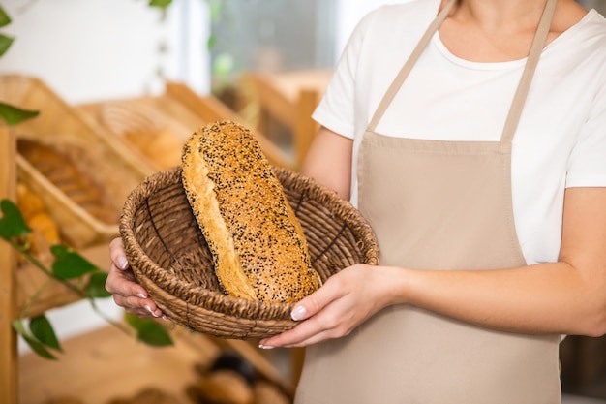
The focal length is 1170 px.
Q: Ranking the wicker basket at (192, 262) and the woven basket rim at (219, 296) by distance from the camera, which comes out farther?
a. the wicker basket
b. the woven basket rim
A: a
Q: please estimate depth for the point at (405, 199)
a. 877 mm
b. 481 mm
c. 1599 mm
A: c
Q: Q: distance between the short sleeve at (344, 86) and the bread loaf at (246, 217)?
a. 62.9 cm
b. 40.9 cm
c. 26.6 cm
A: c
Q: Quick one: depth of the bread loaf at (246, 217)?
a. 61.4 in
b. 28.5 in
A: a
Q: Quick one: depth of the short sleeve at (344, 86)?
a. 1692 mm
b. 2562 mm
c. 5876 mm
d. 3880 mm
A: a
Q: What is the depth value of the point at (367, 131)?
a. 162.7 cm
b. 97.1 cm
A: a
